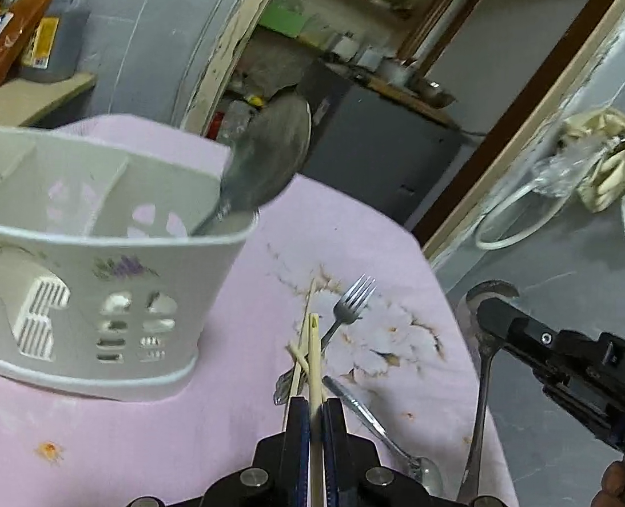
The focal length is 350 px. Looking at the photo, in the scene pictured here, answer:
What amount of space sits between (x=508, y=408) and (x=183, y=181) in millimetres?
873

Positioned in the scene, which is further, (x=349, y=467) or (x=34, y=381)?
(x=34, y=381)

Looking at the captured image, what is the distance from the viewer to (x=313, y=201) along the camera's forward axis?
1.480 ft

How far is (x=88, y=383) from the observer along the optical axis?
0.511 ft

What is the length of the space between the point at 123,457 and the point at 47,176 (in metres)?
0.159

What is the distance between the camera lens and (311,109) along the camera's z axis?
3.892 ft

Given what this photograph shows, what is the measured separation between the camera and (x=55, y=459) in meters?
0.127

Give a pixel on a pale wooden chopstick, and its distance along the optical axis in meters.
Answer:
[314, 361], 0.129 meters

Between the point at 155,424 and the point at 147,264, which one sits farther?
the point at 155,424

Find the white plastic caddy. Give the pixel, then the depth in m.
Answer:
[62, 264], 0.103 m

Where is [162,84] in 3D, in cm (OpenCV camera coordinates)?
(-27.9, -33.6, 57.4)

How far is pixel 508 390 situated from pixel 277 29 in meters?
1.736

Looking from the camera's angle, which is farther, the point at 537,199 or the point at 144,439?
the point at 537,199

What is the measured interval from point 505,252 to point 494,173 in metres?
0.221

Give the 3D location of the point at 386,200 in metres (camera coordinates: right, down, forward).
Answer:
(0.273, -0.202, 1.285)

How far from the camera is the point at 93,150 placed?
0.148m

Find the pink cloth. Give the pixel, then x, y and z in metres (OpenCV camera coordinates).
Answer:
[91,464], at (-0.122, 0.107, 0.137)

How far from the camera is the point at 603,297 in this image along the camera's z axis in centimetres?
57.8

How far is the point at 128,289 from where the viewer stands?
124 millimetres

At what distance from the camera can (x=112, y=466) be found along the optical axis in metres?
0.142
